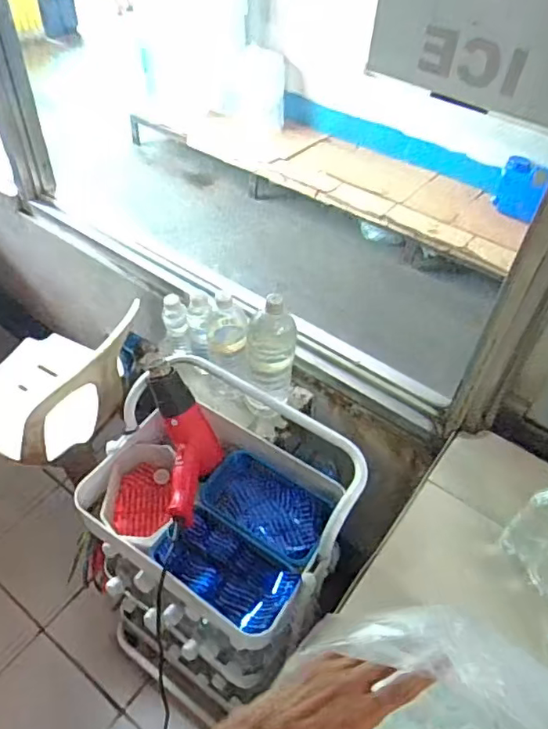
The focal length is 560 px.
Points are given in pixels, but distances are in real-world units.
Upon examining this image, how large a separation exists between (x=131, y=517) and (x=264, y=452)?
269 millimetres

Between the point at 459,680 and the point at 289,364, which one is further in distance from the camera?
the point at 289,364

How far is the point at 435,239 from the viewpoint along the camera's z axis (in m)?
2.737

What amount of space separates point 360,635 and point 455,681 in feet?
0.279

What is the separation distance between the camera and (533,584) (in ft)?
2.632

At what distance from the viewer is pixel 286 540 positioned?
0.964m

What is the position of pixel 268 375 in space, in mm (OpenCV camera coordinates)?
(-11, 21, 1012)

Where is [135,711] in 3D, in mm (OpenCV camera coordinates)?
(-330, 824, 1327)

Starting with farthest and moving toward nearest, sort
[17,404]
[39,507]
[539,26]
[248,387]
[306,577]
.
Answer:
1. [39,507]
2. [17,404]
3. [248,387]
4. [306,577]
5. [539,26]

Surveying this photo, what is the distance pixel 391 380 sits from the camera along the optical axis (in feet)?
3.721

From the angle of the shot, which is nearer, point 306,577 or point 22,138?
point 306,577

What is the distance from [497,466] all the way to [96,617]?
3.666ft

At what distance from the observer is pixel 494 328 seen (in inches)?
33.30

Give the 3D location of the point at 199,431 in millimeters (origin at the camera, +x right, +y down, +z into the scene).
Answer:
(-133, 119, 990)

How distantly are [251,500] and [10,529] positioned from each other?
100.5 centimetres

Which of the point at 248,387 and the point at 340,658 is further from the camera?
the point at 248,387

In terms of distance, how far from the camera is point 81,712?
4.369 ft

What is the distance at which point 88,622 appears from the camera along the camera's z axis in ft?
4.793

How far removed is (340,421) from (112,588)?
1.851 ft

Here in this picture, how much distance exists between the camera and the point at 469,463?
93.1 centimetres

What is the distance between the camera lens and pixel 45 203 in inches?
60.27

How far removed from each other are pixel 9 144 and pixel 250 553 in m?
1.201

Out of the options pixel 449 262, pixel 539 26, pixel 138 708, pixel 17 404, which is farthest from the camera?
pixel 449 262
